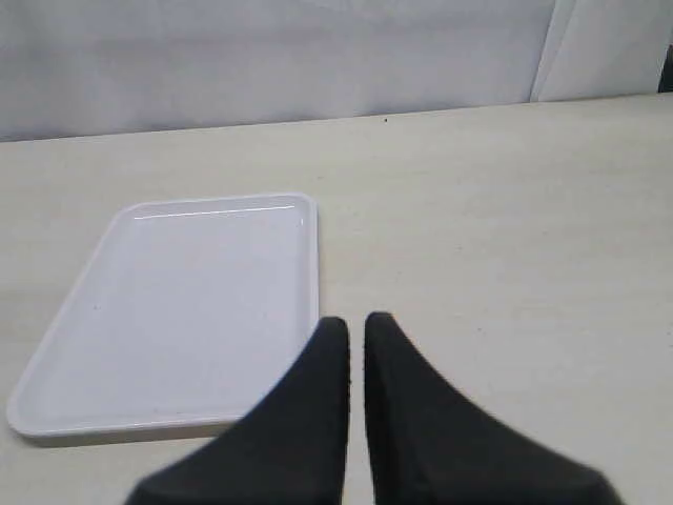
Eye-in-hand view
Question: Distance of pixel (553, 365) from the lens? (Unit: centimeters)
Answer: Measured from the camera, pixel (553, 365) is 34.1 cm away.

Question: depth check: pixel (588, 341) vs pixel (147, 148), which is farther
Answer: Between pixel (588, 341) and pixel (147, 148), the one lying at greater depth is pixel (147, 148).

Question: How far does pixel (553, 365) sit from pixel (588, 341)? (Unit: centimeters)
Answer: From pixel (588, 341) to pixel (553, 365) it is 3.7 cm.

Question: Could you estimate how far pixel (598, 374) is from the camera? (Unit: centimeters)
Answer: The distance between the lens and pixel (598, 374) is 33.5 cm.

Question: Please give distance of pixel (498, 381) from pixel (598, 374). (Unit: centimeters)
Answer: Straight-line distance, pixel (498, 381) to pixel (598, 374): 6.5 cm.

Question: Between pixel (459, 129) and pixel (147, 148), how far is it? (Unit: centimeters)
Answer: The 3D distance between pixel (147, 148) and pixel (459, 129) comes to 38.2 cm.

